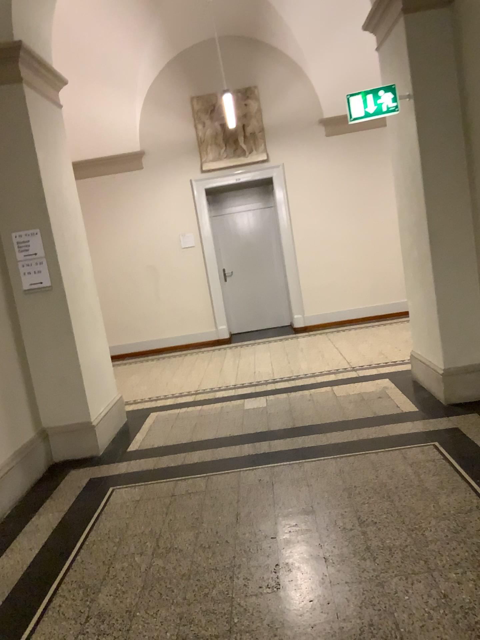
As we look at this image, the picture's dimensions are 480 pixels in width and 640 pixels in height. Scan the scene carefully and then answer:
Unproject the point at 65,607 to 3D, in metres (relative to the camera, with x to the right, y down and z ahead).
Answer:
(-0.73, 1.24, 2.24)

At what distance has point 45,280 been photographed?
12.9 ft

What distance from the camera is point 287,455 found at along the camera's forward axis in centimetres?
344

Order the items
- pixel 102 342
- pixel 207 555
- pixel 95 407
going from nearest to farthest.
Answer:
1. pixel 207 555
2. pixel 95 407
3. pixel 102 342

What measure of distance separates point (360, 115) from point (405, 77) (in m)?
0.39

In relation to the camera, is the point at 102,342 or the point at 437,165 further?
the point at 102,342

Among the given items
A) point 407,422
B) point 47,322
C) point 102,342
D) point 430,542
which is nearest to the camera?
point 430,542

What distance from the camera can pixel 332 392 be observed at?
4559mm

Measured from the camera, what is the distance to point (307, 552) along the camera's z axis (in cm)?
234

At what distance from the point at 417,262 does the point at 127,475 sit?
8.72 feet

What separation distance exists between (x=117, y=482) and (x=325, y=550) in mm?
1548

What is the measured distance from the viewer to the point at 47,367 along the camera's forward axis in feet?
13.1

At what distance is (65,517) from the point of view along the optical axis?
9.86 ft

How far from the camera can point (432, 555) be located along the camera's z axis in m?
2.21

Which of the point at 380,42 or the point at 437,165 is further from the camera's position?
the point at 380,42

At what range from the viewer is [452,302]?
3.83 m

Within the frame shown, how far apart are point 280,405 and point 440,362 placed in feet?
4.36

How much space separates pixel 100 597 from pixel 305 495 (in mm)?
1144

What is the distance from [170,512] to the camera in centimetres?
289

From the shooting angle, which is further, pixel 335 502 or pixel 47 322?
pixel 47 322

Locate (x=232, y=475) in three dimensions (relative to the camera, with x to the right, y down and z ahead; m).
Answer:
(-0.04, 0.99, 3.26)

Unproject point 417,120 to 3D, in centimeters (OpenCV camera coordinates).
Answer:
(128, -138, 381)

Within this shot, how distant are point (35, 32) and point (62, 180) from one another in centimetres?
111
